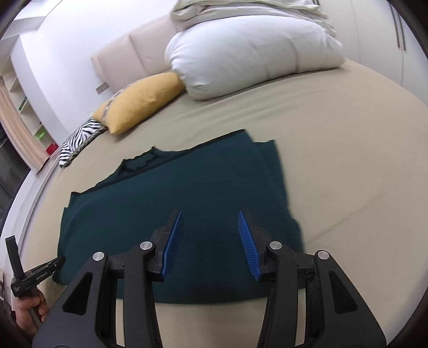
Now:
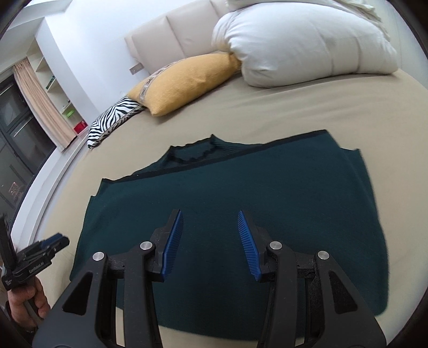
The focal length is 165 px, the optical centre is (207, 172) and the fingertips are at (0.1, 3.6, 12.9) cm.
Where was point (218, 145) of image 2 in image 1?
[157, 155]
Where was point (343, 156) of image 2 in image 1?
[254, 149]
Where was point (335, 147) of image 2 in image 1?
[248, 143]
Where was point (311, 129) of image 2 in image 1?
[230, 131]
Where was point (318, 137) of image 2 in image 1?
[235, 136]
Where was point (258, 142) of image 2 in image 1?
[186, 148]
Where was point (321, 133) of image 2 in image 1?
[238, 132]
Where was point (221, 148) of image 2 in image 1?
[159, 157]
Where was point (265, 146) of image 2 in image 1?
[191, 150]
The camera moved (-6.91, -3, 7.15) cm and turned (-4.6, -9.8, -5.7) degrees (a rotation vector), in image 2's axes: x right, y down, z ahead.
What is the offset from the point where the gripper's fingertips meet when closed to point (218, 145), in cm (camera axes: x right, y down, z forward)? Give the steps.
Same point in image 1: (157, 155)
Lens distortion: too large to triangulate
Estimated depth ≈ 31.2 cm
Right of the camera = (x - centre x) · depth / focal length = (218 - 207) · 31.2 / 165 = 2.1 cm
Down from the camera = (y - centre y) · depth / focal length = (145 - 172) · 31.2 / 165 = -5.1 cm
From the fingertips = (right, down, depth) - fingertips = (2.1, -5.1, 31.2) - (0.1, 3.6, 12.9) = (2.0, -8.7, 18.3) cm
Between the fingers? no
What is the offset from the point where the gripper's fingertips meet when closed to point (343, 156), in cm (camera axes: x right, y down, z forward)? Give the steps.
Same point in image 1: (254, 149)
Lens distortion: too large to triangulate
Estimated depth ≈ 18.6 cm
Right of the camera ≈ 20.7 cm
Down from the camera ≈ -2.5 cm
From the fingertips = (right, down, depth) - fingertips = (20.7, -2.5, 18.6) - (0.1, 3.6, 12.9) = (20.6, -6.1, 5.7) cm
Between the fingers? no
